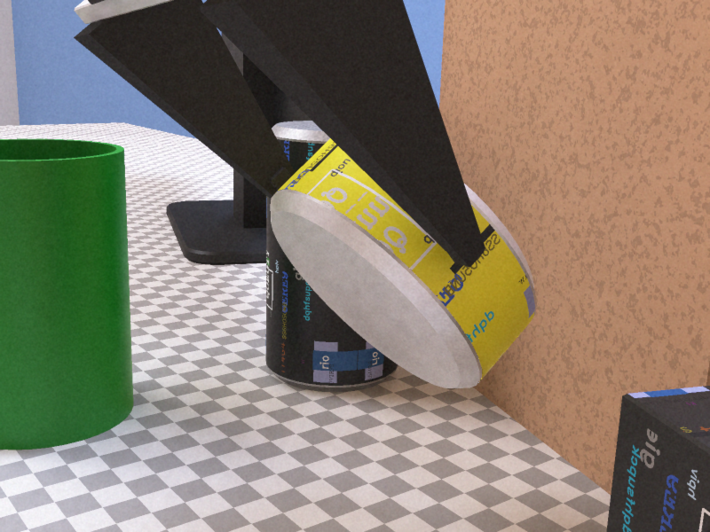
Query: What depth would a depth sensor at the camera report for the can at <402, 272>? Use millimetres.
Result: 222 millimetres
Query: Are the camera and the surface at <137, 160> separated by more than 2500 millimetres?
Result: no
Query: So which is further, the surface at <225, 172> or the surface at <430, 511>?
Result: the surface at <225, 172>
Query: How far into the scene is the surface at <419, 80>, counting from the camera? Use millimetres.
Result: 190 millimetres
